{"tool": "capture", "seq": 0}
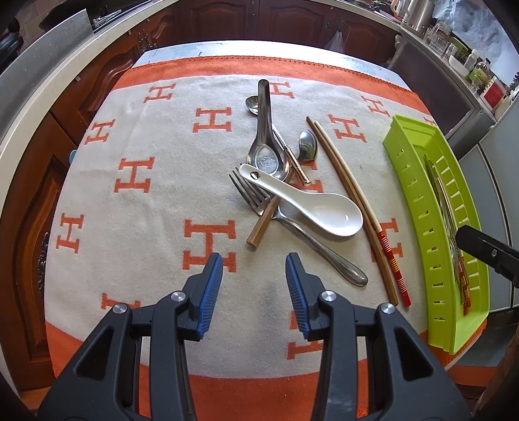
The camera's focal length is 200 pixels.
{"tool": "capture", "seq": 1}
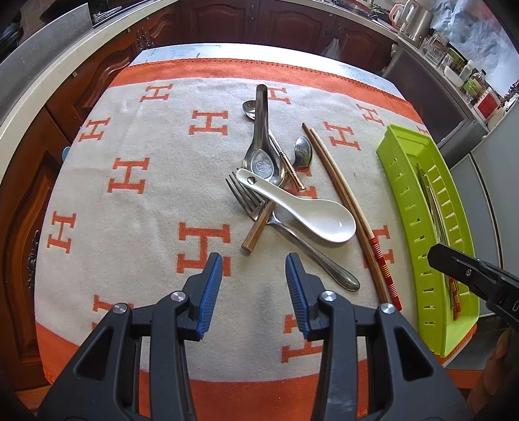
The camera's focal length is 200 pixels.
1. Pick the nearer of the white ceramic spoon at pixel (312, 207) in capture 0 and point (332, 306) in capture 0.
It's point (332, 306) in capture 0.
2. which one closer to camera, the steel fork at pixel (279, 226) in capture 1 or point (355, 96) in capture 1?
The steel fork at pixel (279, 226) in capture 1 sits closer.
